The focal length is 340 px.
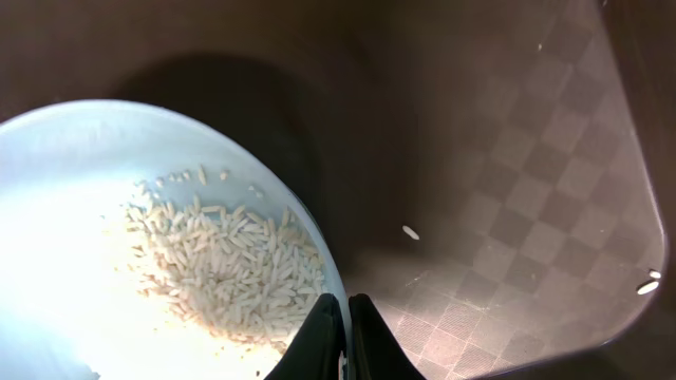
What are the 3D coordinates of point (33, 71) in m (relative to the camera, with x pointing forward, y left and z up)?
(0.124, 0.113, 0.044)

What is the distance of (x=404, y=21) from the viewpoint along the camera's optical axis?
112mm

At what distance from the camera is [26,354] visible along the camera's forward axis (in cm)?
10.8

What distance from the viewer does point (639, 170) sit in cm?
10.9

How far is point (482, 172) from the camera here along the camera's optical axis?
11.4 centimetres

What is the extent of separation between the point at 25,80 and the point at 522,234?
186 mm

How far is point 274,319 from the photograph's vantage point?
0.363 feet

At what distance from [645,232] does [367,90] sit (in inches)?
4.04

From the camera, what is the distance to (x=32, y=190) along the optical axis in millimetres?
99

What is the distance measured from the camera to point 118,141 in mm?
98

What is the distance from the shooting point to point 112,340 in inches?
4.57

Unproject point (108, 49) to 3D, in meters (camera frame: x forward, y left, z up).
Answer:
(0.121, 0.083, 0.051)

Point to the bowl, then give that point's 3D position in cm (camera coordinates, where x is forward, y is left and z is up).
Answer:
(95,211), at (11.1, 8.0, -0.7)

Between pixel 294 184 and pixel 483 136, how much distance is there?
0.07 metres

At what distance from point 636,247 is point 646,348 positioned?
33mm
